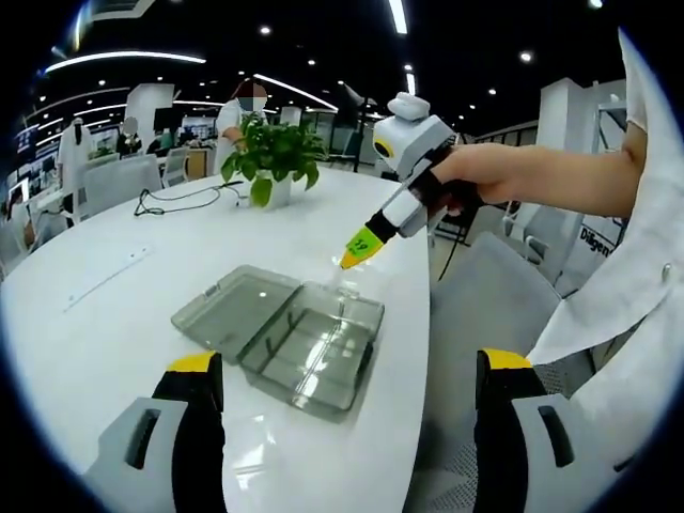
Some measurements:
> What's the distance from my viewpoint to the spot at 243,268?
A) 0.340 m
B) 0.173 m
A
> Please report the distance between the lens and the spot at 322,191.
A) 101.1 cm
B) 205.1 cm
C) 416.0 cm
A
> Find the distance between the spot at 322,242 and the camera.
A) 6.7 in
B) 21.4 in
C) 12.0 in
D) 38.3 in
B
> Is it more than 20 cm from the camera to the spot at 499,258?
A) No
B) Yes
B
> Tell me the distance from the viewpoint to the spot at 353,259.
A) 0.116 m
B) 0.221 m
B
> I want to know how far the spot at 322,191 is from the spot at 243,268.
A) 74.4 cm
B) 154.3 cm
A
